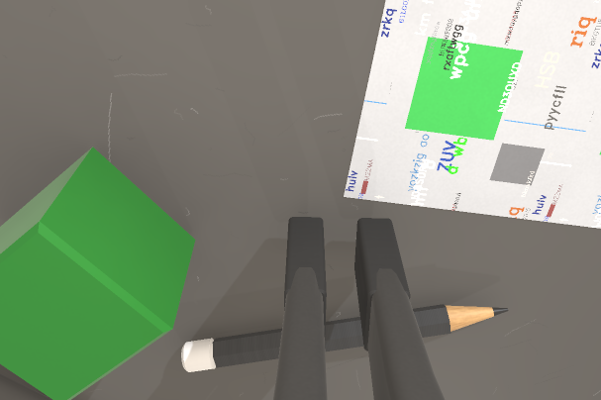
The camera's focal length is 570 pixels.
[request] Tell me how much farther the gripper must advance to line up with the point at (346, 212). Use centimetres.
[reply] 0.7 centimetres
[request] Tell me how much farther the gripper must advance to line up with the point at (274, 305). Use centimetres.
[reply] 0.7 centimetres
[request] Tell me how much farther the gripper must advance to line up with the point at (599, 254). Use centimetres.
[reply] 0.9 centimetres
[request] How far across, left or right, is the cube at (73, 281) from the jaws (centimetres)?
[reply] left: 5.8 centimetres
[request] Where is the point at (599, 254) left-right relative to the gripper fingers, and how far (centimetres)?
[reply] right: 7.7 centimetres
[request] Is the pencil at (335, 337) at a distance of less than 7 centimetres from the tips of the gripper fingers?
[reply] yep
